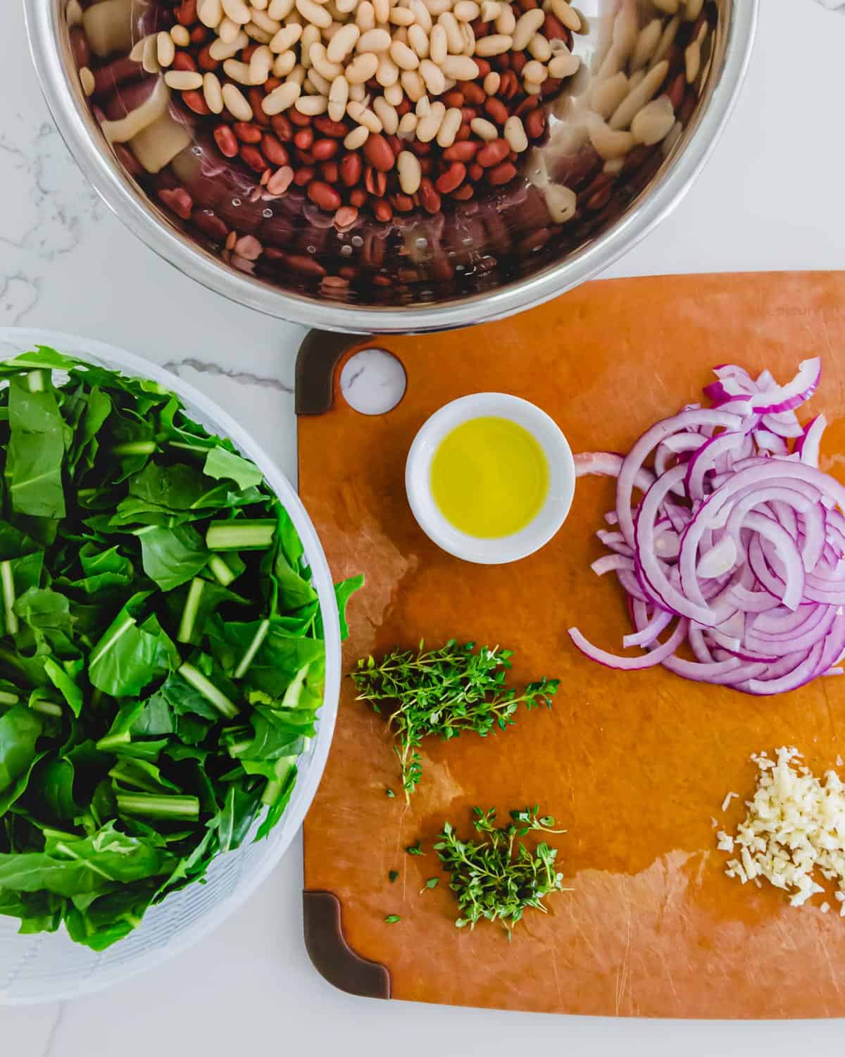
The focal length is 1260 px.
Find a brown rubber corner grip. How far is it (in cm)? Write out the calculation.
Location: (339, 950)
Edges: (302, 893), (372, 997)
Size in pixels = √((372 - 302)² + (997 - 893)²) = 125 px
Physical size ≈ 4.8 cm
Distance = focal length × physical size / size in pixels = 1260 × 4.8 / 125 = 48.4 cm
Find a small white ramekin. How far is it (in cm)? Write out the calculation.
Location: (540, 520)
Edges: (474, 393), (504, 562)
Size in pixels = √((504 - 474)² + (562 - 393)²) = 172 px
Physical size ≈ 6.5 cm
Distance = focal length × physical size / size in pixels = 1260 × 6.5 / 172 = 47.6 cm
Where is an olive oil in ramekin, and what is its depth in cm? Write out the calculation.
Location: (489, 477)
Edges: (485, 416), (493, 538)
Size in pixels = √((493 - 485)² + (538 - 416)²) = 122 px
Physical size ≈ 4.7 cm
Distance = focal length × physical size / size in pixels = 1260 × 4.7 / 122 = 48.5 cm
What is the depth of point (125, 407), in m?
0.42
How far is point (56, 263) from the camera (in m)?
0.49
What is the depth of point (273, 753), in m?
0.40
